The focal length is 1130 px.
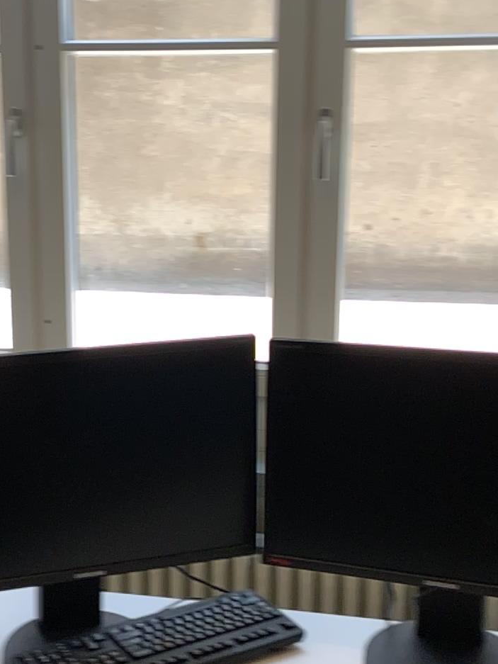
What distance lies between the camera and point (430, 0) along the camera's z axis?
163 inches

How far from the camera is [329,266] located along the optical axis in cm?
254

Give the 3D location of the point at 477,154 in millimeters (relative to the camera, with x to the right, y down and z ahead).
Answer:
(846, -657, 4276)

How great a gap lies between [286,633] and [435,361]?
0.53 m

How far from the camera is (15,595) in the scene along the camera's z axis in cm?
205

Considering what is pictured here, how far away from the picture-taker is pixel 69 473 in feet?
5.53

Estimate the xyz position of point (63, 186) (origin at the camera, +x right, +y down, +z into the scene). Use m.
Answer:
(-0.42, -0.33, 2.55)

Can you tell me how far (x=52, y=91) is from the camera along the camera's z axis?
250 centimetres

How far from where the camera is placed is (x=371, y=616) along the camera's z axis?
230 cm

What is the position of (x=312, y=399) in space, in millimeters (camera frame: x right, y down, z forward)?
(97, 103, 1729)

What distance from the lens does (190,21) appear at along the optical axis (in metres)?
4.28

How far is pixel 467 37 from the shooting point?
2.24 m

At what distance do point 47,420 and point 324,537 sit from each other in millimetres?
465

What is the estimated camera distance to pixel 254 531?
1.78 meters
